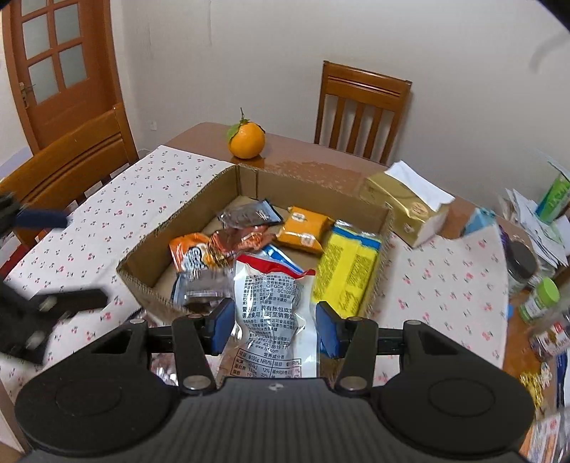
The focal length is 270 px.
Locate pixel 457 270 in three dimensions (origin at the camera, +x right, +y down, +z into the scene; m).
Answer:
(0.297, 0.042, 0.361)

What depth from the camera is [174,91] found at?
1.407m

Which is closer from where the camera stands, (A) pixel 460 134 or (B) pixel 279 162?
(B) pixel 279 162

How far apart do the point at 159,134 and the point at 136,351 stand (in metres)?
2.068

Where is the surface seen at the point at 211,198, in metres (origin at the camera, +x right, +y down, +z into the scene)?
(-0.096, -0.067, 0.377)

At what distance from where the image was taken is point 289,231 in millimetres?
347

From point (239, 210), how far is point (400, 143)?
3.318 feet

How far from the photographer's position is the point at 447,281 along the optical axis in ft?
1.135

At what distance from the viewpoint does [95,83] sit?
130.7 centimetres

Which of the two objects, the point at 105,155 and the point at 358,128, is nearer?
the point at 105,155

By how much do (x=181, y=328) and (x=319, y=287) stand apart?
229mm

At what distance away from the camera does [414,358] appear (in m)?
0.066

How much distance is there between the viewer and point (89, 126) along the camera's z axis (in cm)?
45.5

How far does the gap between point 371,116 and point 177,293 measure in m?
1.087

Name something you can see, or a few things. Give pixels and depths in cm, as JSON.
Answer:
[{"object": "wooden table", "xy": [320, 157], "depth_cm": 56.7}, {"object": "small orange packet", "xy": [302, 233], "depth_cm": 34.5}, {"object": "green leaf", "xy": [233, 131], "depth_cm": 50.6}, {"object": "open cardboard box", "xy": [200, 203], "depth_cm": 35.3}, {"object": "long yellow packet", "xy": [343, 271], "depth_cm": 31.1}, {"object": "wooden chair", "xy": [359, 114], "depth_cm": 101.9}]

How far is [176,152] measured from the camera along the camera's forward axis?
563mm

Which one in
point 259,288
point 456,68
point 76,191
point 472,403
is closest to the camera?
point 472,403

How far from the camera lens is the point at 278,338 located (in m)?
0.123
